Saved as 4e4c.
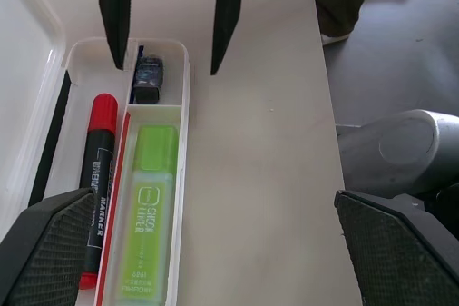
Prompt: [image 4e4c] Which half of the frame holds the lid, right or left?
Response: Left.

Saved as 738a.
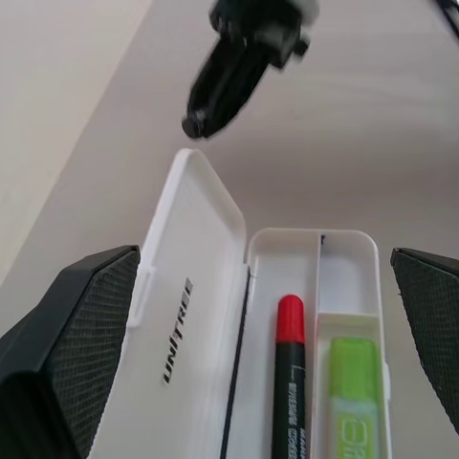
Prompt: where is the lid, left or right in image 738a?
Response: Right.

